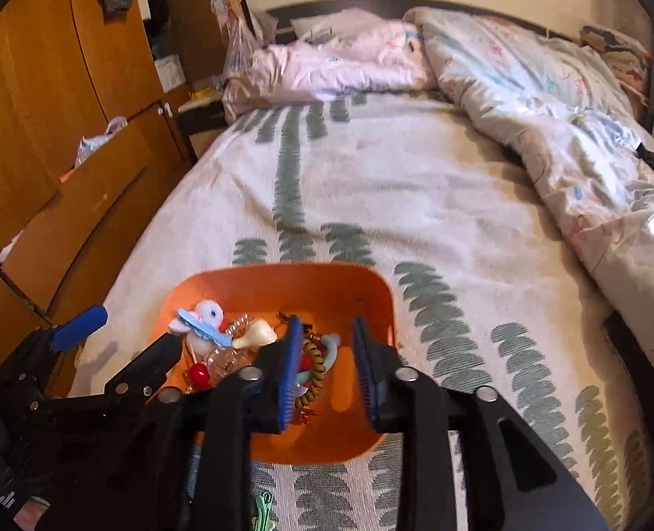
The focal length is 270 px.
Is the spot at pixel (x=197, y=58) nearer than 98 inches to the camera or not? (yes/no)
Yes
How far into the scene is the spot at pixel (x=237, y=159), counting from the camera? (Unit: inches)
19.8 inches
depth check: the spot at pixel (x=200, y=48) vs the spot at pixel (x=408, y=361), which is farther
The spot at pixel (x=200, y=48)
